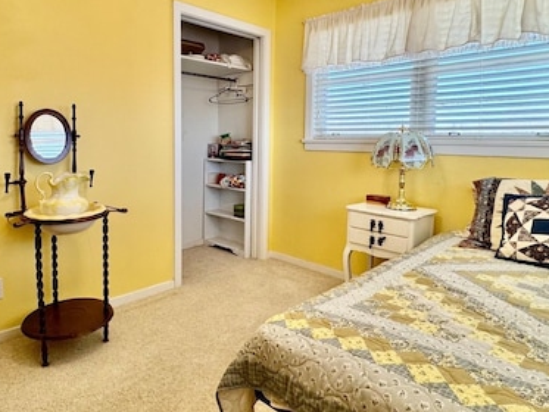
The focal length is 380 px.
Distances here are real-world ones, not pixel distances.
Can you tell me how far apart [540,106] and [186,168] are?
3.05 meters

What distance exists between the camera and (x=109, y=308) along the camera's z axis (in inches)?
87.8

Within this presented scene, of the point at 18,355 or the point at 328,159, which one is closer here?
the point at 18,355

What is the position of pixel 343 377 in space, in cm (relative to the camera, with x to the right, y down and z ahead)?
(16, 43, 105)

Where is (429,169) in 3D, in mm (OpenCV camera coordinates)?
(1063, -278, 2812)

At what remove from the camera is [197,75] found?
12.7 feet

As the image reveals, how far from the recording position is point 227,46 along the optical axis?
157 inches

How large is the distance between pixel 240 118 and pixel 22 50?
7.74 ft

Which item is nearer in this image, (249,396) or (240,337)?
(249,396)

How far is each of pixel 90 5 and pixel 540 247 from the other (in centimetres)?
281

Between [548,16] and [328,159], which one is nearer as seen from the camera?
[548,16]

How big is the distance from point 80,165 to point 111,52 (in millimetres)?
787

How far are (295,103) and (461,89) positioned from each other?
1.37 m

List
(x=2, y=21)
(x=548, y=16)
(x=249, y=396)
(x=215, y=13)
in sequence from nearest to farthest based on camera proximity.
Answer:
(x=249, y=396)
(x=2, y=21)
(x=548, y=16)
(x=215, y=13)

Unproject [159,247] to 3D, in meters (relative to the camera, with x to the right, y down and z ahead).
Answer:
(-0.91, 0.31, 2.88)

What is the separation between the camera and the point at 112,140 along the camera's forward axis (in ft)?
8.03

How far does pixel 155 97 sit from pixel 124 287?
1.40 m

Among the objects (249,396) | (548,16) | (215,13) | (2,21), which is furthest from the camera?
(215,13)

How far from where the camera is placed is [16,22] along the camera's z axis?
6.21 feet

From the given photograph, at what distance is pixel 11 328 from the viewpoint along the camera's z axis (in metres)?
2.15

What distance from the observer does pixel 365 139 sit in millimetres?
3081

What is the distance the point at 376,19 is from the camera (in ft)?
9.22

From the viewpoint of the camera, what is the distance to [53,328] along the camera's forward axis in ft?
6.57
